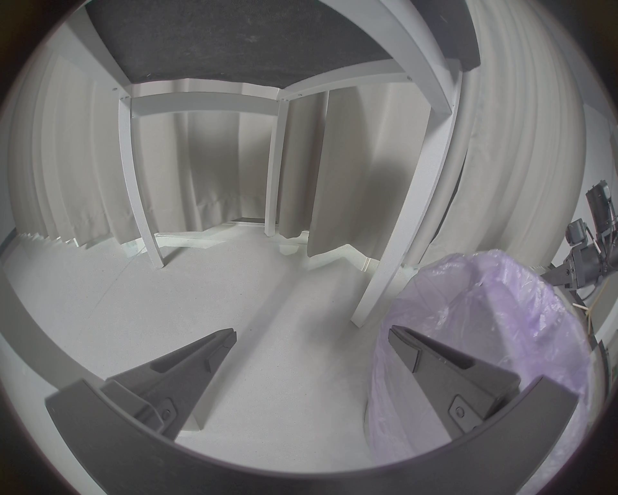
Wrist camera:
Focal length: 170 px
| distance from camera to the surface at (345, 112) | 25.8 cm |
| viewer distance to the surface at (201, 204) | 41.3 cm |
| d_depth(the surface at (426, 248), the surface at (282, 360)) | 17.7 cm |
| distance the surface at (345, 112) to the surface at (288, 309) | 39.9 cm |
